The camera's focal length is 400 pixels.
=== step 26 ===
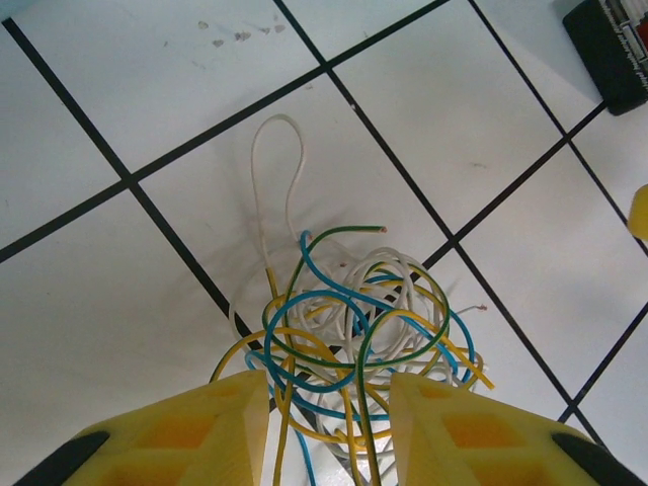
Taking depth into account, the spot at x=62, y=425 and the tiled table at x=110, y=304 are 42 millimetres apart.
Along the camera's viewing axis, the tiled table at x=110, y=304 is 142 millimetres out.
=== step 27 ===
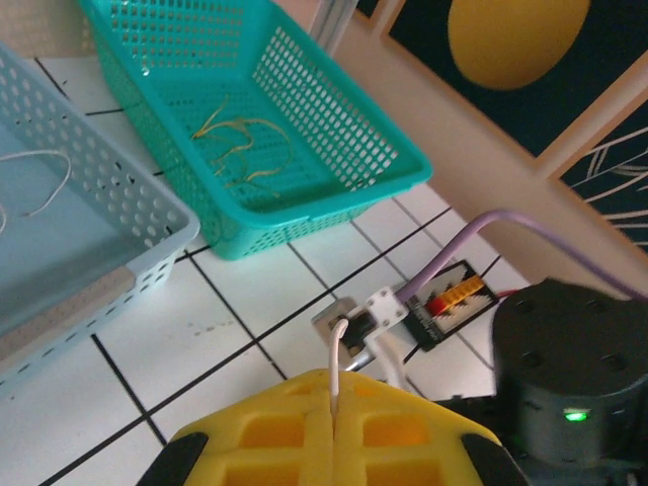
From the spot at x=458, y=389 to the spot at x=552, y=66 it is 435 millimetres.
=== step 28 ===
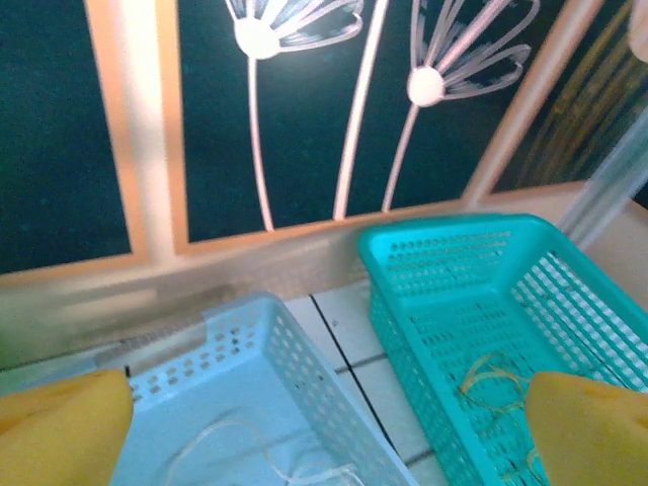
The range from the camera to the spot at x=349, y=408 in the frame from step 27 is 72 millimetres.
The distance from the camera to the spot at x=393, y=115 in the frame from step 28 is 331 millimetres.
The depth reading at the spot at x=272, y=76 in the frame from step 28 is 263 millimetres.
